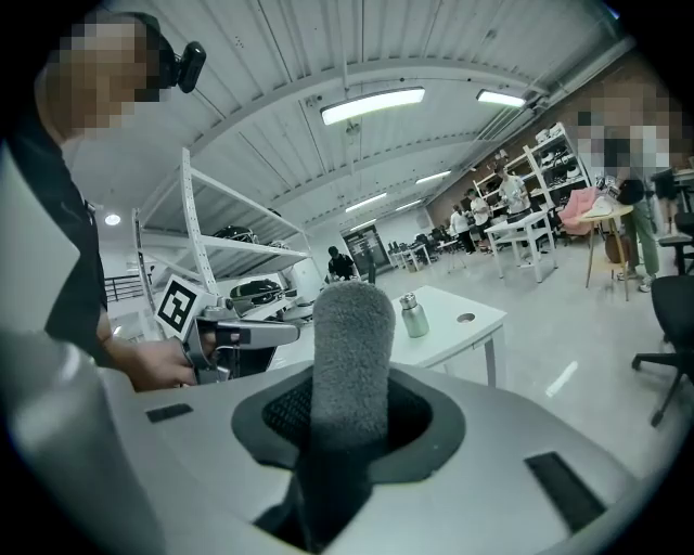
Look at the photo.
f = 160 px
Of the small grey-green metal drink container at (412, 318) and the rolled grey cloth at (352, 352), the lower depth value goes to the rolled grey cloth.
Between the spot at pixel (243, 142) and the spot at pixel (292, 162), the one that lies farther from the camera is the spot at pixel (292, 162).
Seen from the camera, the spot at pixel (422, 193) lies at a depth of 496.4 centimeters.
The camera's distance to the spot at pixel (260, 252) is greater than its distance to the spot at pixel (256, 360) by 86.5 centimeters.
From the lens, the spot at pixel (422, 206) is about 520.9 centimeters away.
